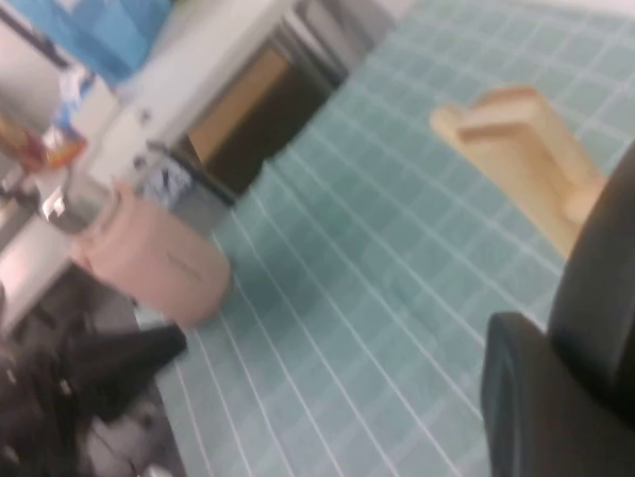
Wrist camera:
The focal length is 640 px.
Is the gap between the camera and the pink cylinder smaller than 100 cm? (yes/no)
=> Yes.
